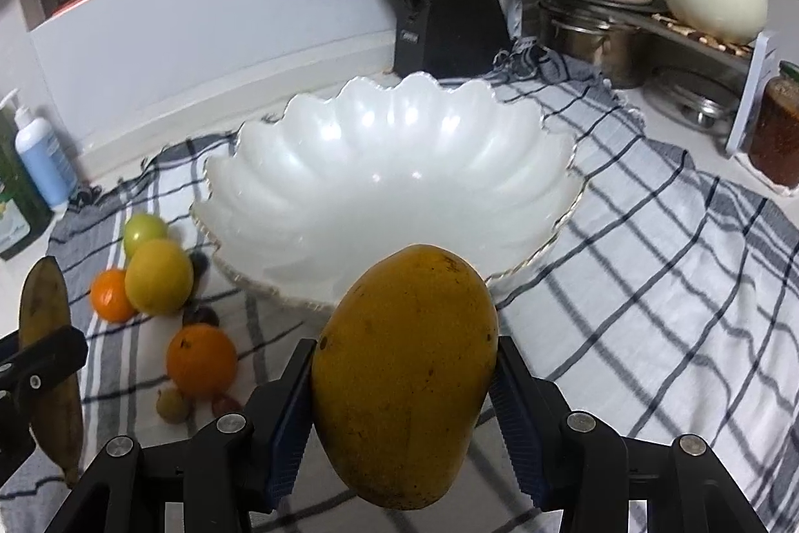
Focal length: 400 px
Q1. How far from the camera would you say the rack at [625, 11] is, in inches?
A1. 16.2 inches

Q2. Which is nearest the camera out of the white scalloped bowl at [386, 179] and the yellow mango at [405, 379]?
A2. The yellow mango

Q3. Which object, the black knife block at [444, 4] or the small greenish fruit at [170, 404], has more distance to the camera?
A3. The black knife block

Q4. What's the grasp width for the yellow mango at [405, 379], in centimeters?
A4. 4.6 centimeters

